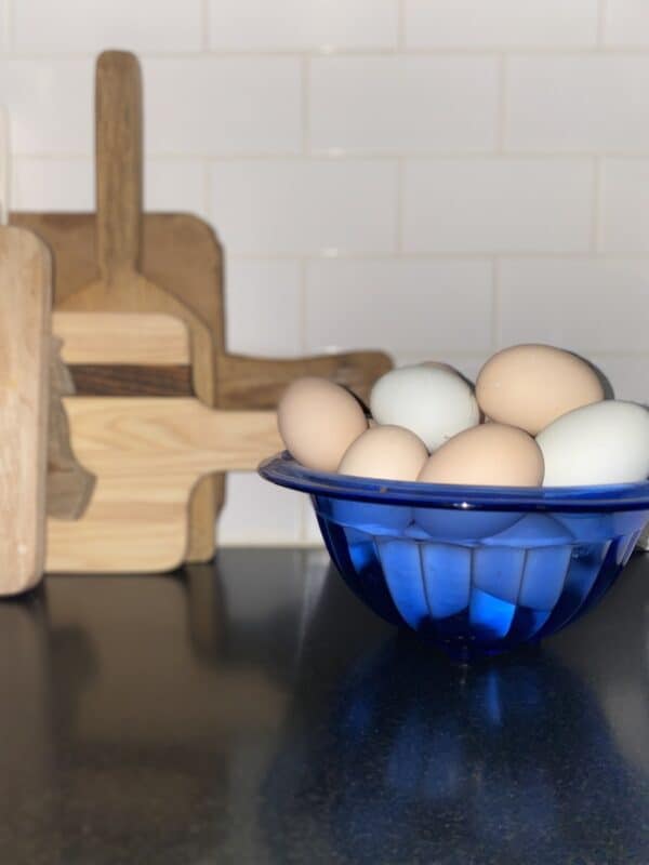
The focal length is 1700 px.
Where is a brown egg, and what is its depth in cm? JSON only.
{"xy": [534, 386], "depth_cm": 81.9}
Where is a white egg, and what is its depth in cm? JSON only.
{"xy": [425, 402], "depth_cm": 83.0}
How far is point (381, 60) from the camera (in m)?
1.01
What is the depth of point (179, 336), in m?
0.97
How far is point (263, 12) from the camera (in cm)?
100.8
